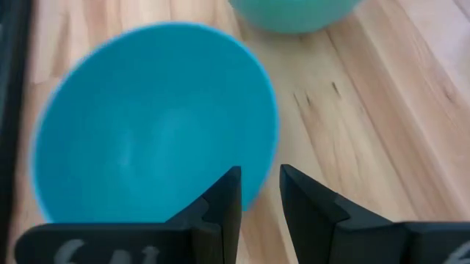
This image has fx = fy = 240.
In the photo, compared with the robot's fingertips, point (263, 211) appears lower.
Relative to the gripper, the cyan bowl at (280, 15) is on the right.
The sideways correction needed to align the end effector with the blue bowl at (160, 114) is 75mm left.
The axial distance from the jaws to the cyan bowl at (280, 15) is 105mm.
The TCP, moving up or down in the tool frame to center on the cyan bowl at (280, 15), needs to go 79mm up.
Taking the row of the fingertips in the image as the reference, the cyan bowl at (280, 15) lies above it.
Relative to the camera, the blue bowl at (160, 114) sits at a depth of 199mm.
